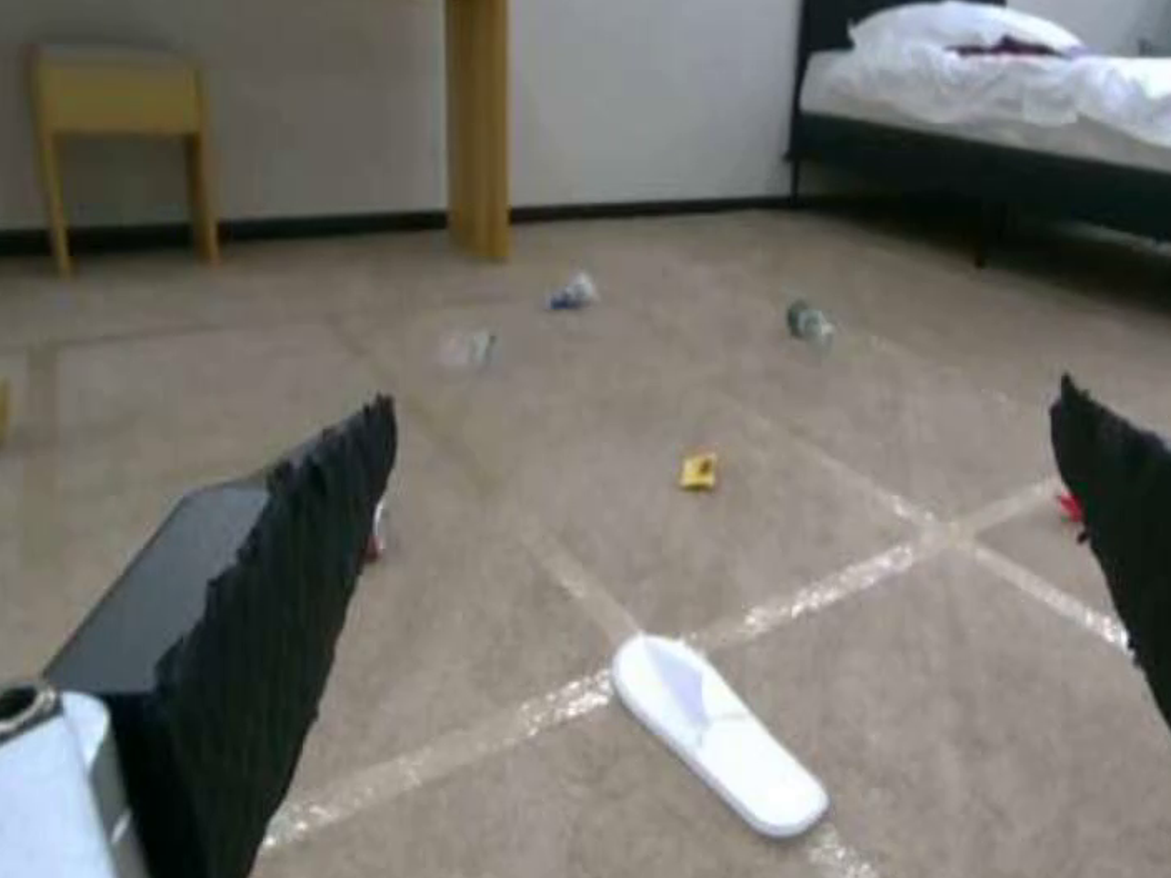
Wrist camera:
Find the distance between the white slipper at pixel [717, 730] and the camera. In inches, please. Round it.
It's roughly 32 in from the lens.

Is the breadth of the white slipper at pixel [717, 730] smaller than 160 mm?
yes

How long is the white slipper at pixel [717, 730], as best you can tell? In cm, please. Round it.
I'd put the white slipper at pixel [717, 730] at 27 cm.

